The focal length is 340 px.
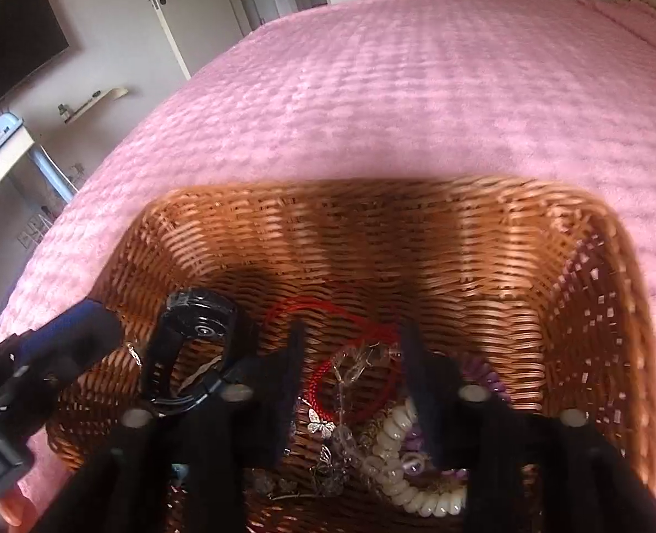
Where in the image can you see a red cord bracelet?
[316,386]

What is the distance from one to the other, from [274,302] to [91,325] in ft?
0.374

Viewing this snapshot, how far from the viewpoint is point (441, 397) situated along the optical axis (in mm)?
76

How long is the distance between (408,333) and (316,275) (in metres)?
0.106

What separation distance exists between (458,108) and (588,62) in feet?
0.923

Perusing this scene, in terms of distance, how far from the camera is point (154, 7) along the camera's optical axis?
1.392m

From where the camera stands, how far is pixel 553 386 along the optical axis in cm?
12.4

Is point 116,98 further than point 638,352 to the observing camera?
Yes

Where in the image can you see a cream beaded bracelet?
(413, 474)

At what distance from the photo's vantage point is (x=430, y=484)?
105mm

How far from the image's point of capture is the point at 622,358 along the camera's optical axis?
0.083 metres

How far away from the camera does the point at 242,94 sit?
0.470m

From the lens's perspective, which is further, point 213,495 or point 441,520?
point 441,520

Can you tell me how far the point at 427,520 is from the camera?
0.109m

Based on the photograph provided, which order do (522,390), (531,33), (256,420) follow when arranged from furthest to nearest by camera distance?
(531,33) > (522,390) > (256,420)

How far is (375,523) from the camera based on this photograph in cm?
11.5

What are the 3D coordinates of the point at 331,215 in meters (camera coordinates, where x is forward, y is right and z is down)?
(0.182, 0.002, -0.028)

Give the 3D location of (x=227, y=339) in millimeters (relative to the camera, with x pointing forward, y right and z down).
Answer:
(147, -46, 33)

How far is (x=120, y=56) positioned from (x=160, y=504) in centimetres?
209.4
